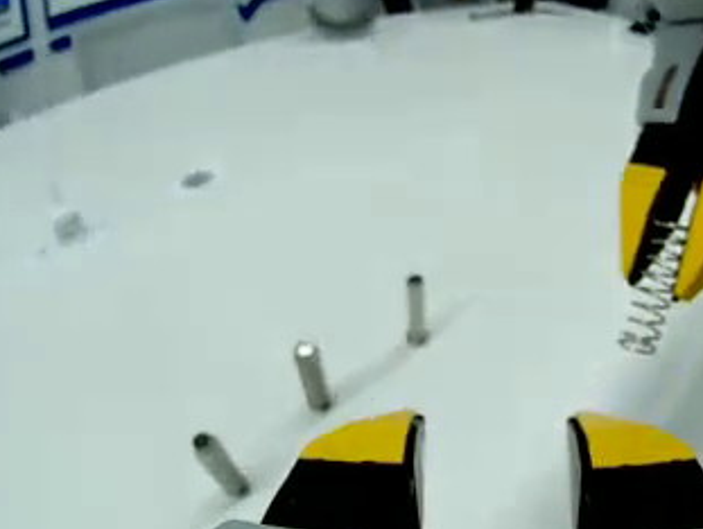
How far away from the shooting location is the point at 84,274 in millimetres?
429

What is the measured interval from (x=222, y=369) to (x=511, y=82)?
2.292 feet

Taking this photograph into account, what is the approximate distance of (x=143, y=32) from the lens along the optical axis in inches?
36.89

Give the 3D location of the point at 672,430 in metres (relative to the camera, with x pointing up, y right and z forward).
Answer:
(-0.118, 0.197, 0.249)

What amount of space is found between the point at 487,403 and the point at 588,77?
30.11 inches

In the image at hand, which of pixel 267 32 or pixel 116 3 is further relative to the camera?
pixel 267 32

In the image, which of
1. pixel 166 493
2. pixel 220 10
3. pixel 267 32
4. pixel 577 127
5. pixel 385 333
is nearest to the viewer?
pixel 166 493

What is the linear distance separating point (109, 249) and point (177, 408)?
22.2 cm

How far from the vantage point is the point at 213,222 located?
484mm

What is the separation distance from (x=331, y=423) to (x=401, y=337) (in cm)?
8.7

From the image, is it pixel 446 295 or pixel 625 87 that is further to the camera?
pixel 625 87

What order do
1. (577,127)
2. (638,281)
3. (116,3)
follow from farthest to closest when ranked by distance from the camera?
(116,3) > (577,127) > (638,281)

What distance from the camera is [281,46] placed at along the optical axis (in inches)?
40.94

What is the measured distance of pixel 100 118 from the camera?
0.761 meters

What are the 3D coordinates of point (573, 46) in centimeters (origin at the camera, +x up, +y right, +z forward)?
(53.6, 52.8, 99.8)

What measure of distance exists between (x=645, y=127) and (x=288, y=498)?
18.7cm

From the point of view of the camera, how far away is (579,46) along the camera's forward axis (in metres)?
0.999

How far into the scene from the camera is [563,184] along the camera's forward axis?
492mm

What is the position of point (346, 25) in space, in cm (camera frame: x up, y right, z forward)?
(55.3, -3.4, 103.8)

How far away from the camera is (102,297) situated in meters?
0.404

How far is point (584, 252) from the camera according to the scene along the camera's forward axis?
401mm

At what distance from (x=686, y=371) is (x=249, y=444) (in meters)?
0.305

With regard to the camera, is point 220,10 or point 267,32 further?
point 267,32
